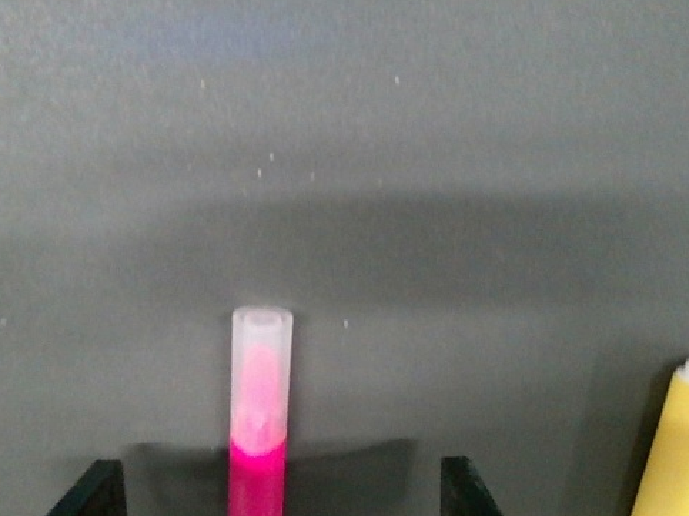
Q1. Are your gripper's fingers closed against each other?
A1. No, they're apart.

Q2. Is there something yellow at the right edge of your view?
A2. Yes, there is.

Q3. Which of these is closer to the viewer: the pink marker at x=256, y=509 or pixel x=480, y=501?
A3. Pixel x=480, y=501.

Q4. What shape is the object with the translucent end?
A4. It is a slim, straight cylinder, like a tube.

